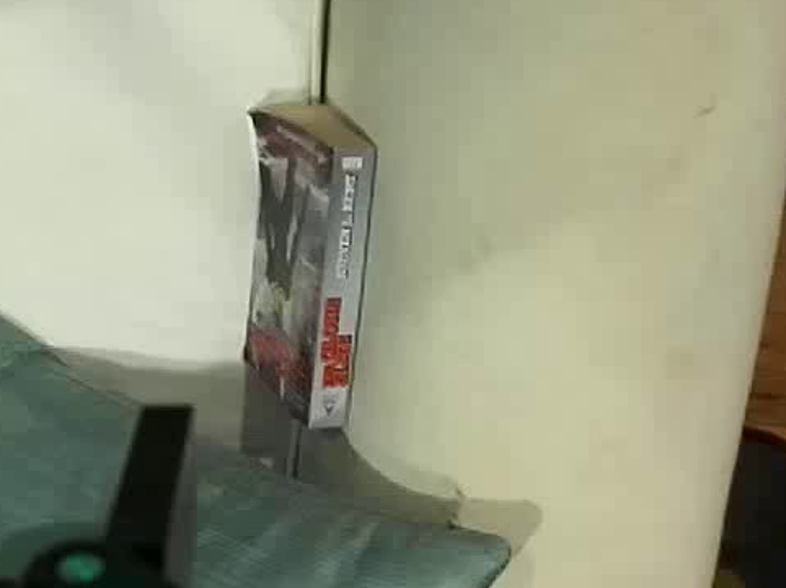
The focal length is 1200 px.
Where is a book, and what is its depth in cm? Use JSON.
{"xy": [315, 153], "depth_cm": 67.5}
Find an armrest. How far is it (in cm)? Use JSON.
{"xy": [569, 7], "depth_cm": 57.0}
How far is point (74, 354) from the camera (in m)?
0.791
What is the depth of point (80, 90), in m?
0.729
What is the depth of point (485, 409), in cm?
61.7
